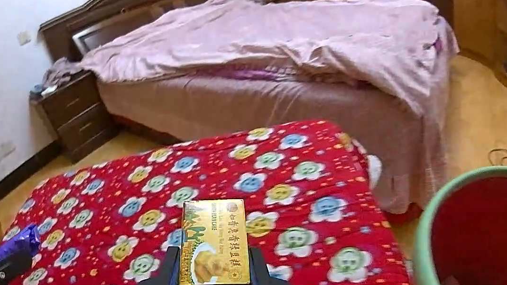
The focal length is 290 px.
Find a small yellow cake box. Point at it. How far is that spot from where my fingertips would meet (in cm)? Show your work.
Where the fingertips would meet: pixel (219, 260), depth ≈ 12.9 cm
Small yellow cake box: pixel (215, 249), depth ≈ 11.1 cm
Ahead = object depth - fingertip depth = 11.1 - 12.9 = -1.8 cm
Right of the fingertips ≈ -0.2 cm
Down from the fingertips ≈ -1.0 cm
Total distance = √(ahead² + right² + down²) = √((-1.8)² + (-0.2)² + (-1.0)²) = 2.1 cm
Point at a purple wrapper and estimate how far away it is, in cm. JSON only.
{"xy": [17, 244], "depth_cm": 19.4}
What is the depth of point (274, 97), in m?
0.892
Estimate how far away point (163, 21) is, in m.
2.045
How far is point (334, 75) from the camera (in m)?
0.750
